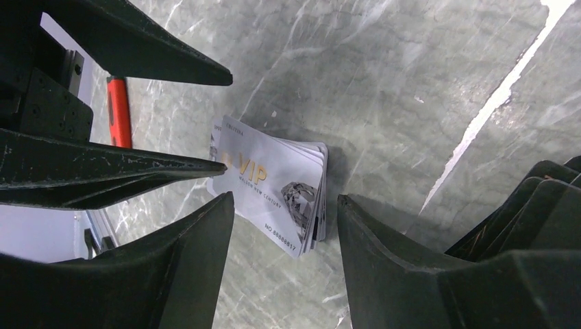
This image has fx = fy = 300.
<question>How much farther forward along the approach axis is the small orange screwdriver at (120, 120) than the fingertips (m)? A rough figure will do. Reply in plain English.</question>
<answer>To be level with the small orange screwdriver at (120, 120), the gripper must still advance 0.18 m.</answer>
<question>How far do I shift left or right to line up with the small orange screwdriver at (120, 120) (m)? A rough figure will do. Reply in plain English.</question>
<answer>Measured left/right from the fingertips, the small orange screwdriver at (120, 120) sits 0.20 m left.</answer>
